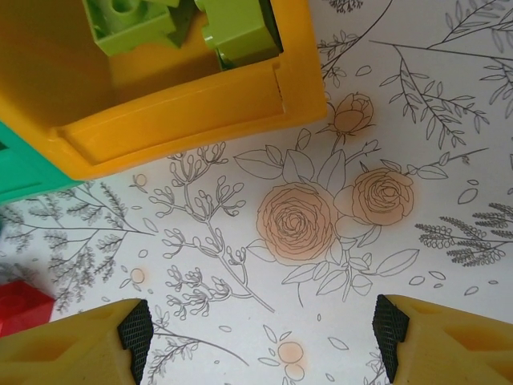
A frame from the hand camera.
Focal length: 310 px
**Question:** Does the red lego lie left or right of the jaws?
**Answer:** left

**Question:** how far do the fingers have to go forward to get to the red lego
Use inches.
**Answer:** 2.7 inches

